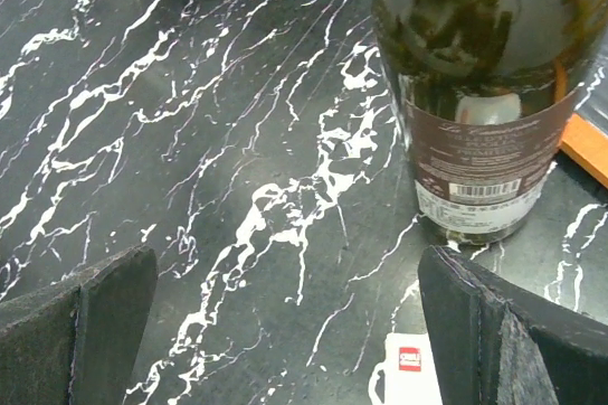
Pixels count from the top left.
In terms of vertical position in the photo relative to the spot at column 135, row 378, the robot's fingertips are further up.
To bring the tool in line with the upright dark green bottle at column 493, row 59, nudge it right.
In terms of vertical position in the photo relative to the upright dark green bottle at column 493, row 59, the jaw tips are further down.
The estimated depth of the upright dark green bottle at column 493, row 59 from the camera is 5.5 inches.
